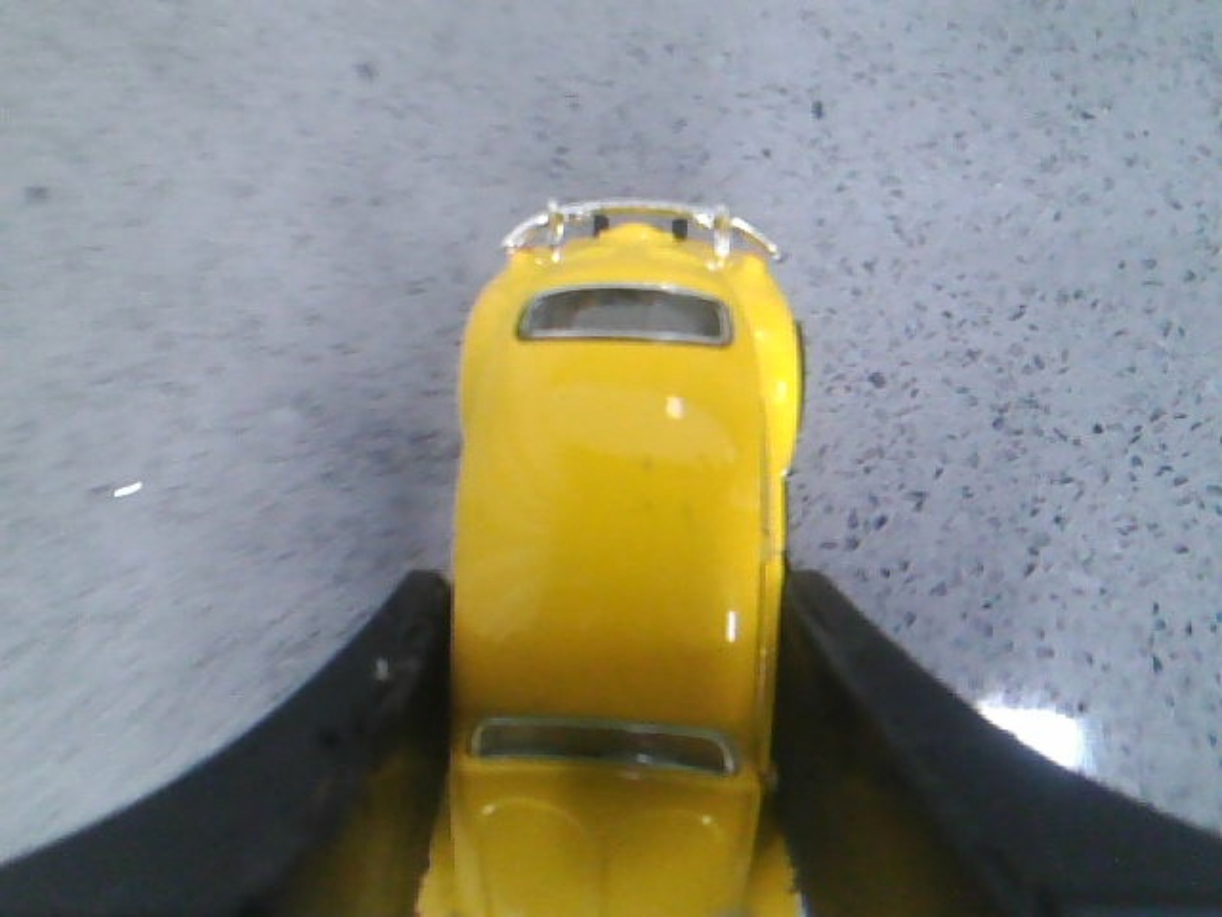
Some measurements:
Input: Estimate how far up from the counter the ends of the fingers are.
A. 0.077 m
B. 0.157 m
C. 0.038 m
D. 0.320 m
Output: A
